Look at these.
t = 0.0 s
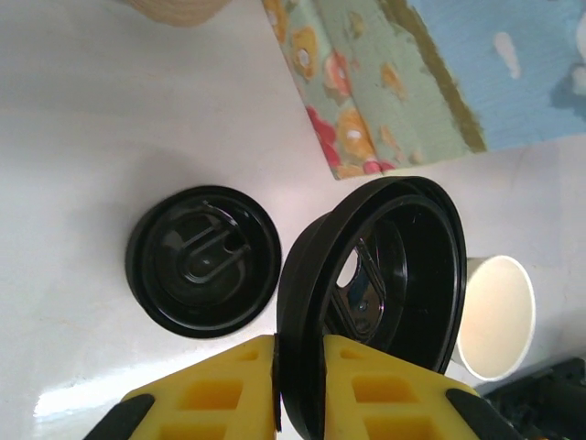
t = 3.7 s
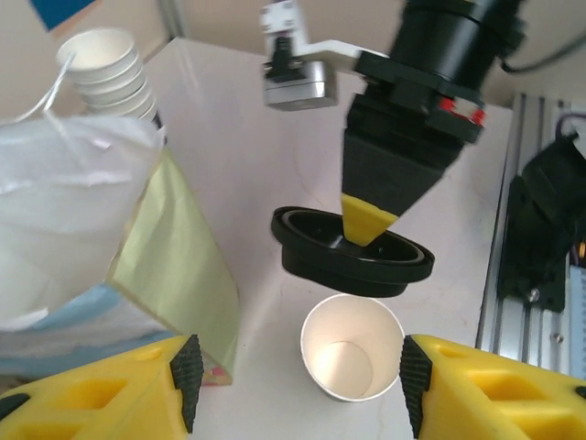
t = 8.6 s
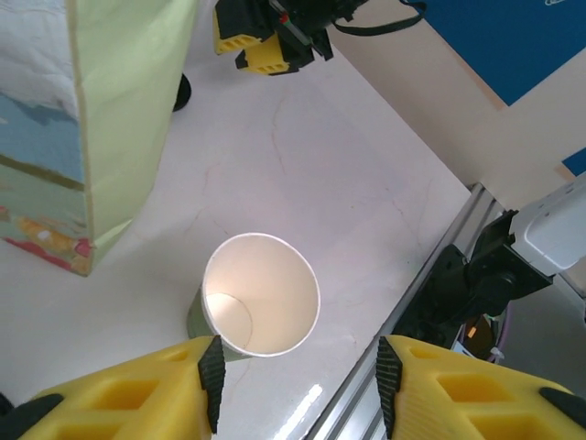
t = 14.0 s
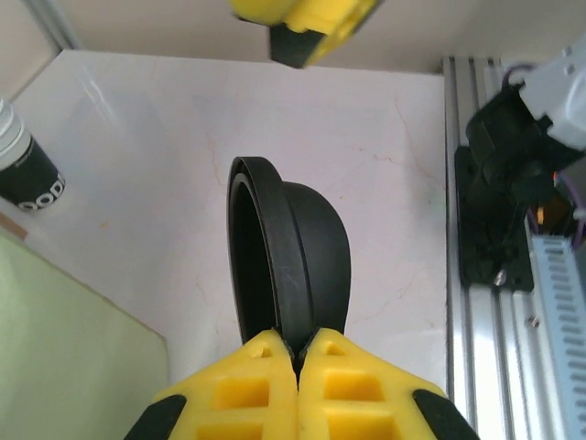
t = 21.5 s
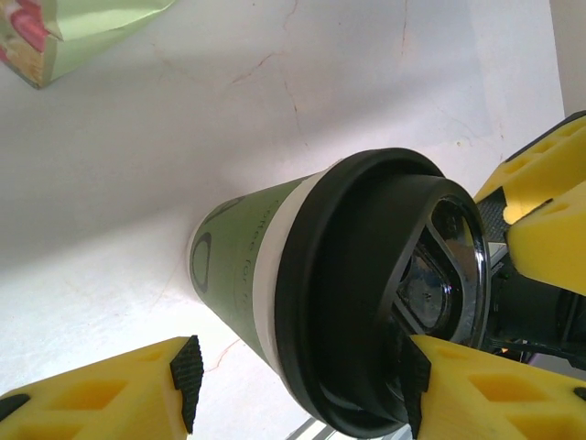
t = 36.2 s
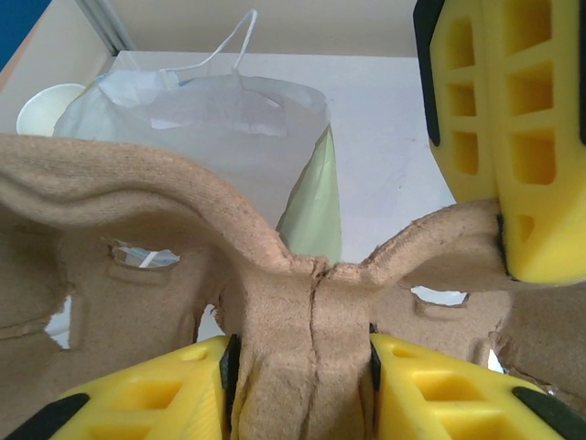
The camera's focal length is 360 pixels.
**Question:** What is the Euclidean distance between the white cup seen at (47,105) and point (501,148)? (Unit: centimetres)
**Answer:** 47.5cm.

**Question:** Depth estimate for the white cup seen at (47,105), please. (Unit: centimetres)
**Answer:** 40.3cm.

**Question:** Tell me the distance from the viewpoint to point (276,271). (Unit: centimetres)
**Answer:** 7.2cm.

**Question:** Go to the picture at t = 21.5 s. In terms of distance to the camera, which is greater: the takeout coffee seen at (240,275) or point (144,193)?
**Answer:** Point (144,193).

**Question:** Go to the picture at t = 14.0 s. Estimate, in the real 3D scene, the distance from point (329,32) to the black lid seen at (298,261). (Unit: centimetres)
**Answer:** 9.2cm.

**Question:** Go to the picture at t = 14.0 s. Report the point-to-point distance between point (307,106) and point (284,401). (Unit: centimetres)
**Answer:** 52.8cm.

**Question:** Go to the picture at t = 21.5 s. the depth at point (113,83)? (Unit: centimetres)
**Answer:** 16.8cm.

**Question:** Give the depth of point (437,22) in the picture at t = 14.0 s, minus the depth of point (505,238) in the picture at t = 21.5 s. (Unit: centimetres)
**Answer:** 45.5cm.

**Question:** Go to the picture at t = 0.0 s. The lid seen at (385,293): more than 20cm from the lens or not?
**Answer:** No.

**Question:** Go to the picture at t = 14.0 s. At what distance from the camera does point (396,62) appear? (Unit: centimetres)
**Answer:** 62.5cm.

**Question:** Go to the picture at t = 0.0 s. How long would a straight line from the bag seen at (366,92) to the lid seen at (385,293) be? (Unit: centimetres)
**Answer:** 14.8cm.

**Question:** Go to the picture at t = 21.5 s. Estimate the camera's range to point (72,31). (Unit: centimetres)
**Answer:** 11.2cm.

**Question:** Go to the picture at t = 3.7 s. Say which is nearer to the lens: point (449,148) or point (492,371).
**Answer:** Point (492,371).

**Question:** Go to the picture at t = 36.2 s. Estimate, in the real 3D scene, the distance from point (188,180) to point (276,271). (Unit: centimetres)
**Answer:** 2.5cm.

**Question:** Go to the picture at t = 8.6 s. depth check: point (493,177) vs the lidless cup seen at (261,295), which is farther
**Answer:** Point (493,177).

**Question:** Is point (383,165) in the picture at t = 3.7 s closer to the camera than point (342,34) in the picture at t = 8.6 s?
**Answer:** Yes.

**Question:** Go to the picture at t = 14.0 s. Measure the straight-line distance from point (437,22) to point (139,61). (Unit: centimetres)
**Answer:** 51.3cm.

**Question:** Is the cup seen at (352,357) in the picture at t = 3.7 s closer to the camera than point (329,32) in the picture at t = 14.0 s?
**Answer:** No.

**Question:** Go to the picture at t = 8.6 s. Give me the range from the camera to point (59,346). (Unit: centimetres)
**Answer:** 26.8cm.

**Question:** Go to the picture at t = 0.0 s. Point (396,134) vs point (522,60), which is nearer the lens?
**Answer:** Point (522,60).

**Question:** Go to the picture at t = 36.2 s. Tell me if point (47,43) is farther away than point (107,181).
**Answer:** Yes.

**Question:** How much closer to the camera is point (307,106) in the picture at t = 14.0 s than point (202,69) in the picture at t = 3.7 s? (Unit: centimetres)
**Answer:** 17.3cm.

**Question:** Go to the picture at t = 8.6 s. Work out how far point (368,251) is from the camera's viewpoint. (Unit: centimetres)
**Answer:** 46.4cm.

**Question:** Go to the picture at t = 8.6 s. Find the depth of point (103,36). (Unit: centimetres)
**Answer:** 13.3cm.

